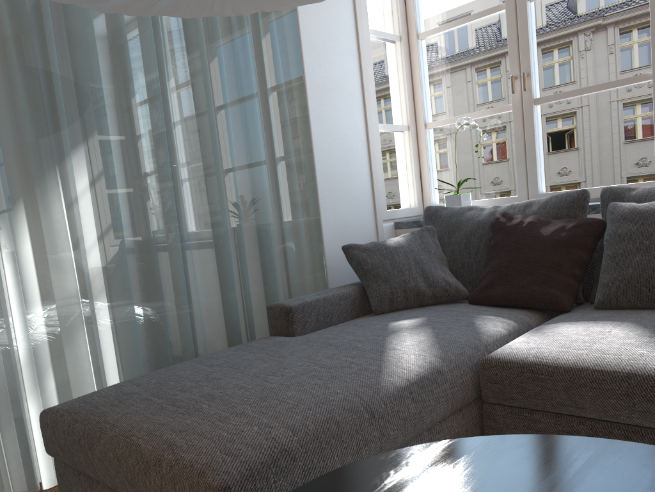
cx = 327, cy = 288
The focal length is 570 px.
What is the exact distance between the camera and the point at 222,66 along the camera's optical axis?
2.48m

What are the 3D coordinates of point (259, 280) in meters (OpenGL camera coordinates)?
(-0.32, 0.04, -2.64)

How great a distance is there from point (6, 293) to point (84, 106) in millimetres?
722

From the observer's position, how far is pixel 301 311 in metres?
2.34

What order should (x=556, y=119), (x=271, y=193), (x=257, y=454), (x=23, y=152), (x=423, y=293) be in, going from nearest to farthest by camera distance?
(x=257, y=454) < (x=23, y=152) < (x=423, y=293) < (x=271, y=193) < (x=556, y=119)

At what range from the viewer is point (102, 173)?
2097 mm

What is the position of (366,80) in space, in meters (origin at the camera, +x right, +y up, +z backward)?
(0.22, 1.17, -3.18)

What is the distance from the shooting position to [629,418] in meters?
1.50

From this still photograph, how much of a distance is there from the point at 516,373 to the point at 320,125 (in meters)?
1.76

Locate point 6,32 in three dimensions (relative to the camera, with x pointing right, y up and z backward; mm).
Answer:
(-1055, 842, -1861)

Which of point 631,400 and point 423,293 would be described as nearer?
point 631,400

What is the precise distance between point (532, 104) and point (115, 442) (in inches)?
105

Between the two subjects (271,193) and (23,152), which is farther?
(271,193)

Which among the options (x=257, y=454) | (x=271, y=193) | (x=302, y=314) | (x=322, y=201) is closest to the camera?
(x=257, y=454)

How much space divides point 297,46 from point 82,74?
3.76 ft

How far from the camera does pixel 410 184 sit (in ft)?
71.2

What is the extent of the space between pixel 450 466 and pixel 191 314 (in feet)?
5.44

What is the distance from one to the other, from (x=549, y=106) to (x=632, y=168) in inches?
401

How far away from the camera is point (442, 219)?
282 centimetres

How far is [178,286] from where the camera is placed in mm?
2335

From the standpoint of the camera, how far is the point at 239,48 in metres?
2.55

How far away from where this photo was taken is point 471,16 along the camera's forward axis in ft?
10.5

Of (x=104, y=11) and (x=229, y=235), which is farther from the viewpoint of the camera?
(x=229, y=235)
